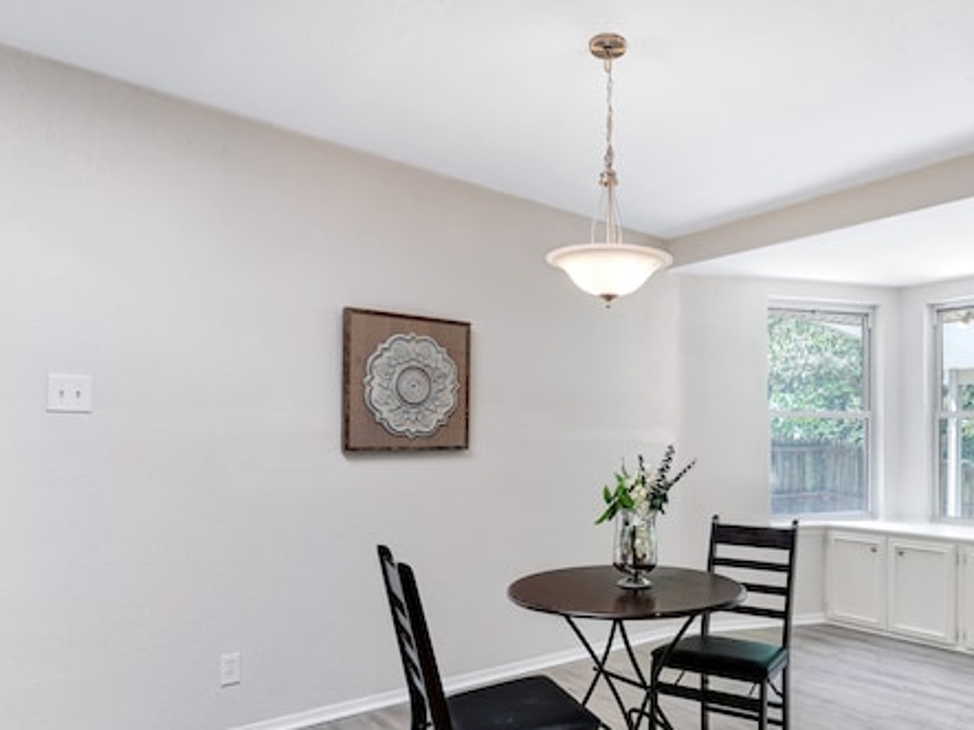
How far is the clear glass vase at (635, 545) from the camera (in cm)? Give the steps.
Edge pixels: (635, 510), (635, 589)
True span ≈ 27.1 cm
Span in pixels = 589 − 510 = 79 px
Focal length ≈ 730 px
Depth = focal length × true span ÷ span in pixels = 730 × 27.1 ÷ 79 = 250.4 cm
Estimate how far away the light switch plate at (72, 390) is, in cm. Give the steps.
Edge pixels: (46, 393), (93, 393)
True span ≈ 16.4 cm
Span in pixels = 93 − 46 = 47 px
Depth = focal length × true span ÷ span in pixels = 730 × 16.4 ÷ 47 = 254.7 cm
